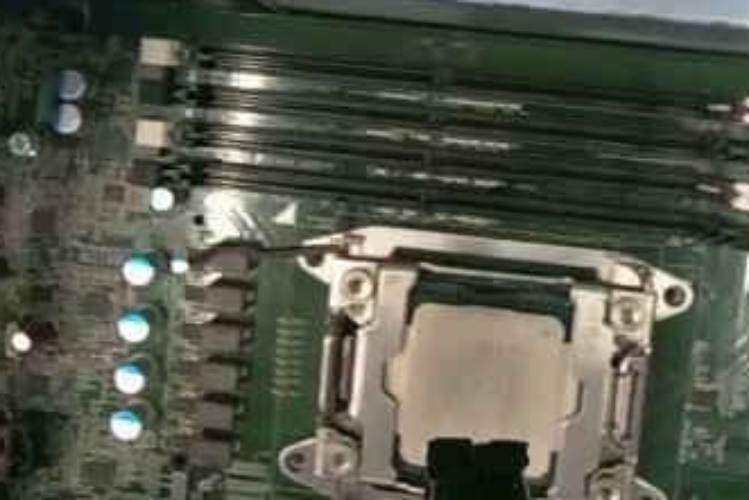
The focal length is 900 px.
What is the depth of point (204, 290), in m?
0.24
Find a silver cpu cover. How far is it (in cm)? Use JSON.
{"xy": [478, 338], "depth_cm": 22.8}
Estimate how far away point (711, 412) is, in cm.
23.4
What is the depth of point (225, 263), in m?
0.23
